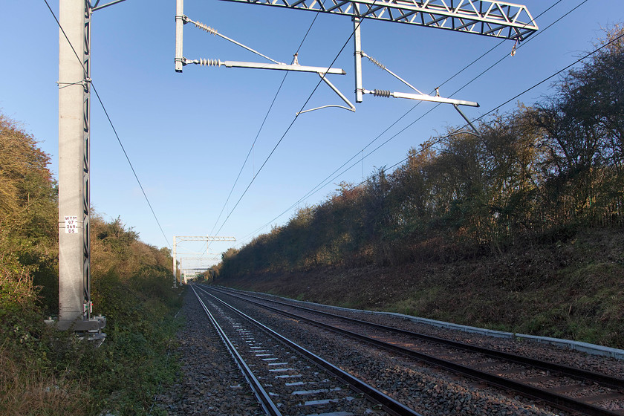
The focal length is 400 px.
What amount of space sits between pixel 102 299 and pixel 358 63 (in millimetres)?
10204

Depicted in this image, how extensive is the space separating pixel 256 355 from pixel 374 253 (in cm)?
2231

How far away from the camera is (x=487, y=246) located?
20.3 m

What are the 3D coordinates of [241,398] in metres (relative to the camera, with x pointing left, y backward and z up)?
(1.25, -7.01, -3.36)

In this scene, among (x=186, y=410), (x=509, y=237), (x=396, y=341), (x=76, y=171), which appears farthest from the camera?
(x=509, y=237)

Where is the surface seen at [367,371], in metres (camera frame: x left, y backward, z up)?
(-1.15, -8.23, -3.39)

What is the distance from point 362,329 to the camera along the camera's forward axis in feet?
47.2

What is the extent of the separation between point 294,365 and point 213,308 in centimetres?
2019

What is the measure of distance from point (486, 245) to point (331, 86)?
13.9 m

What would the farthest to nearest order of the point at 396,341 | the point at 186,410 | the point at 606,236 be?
the point at 606,236 > the point at 396,341 > the point at 186,410

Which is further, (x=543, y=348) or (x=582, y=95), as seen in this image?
(x=582, y=95)

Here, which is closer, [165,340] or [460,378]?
[460,378]

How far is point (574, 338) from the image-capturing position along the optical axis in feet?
33.4

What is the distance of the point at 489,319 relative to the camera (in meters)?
13.7

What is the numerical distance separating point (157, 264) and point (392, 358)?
51805 millimetres

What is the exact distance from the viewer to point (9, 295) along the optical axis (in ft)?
27.1

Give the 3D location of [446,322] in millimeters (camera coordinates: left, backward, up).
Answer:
(-4848, -14391, -4150)

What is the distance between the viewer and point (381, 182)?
104 feet

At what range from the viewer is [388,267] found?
29.1 metres

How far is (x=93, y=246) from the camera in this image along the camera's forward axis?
695 inches

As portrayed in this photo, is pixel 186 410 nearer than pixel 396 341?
Yes

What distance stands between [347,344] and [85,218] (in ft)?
24.8

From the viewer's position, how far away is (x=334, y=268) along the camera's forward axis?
1630 inches
